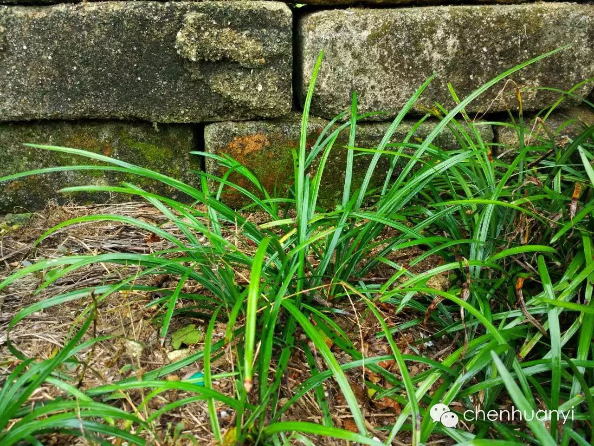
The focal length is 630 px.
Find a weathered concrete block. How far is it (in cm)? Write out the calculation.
Pixel: (285, 137)
Opposite edges: (207, 159), (492, 140)
Size in pixels = sqrt((492 - 207)**2 + (159 - 140)**2) = 286 px
Real size ~ 39.0 cm
Distance from the camera = focal length * real size / size in pixels = 630 * 39.0 / 286 = 85.9 cm
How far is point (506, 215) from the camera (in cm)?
71.0
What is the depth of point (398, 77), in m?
0.830
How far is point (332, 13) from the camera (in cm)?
80.5
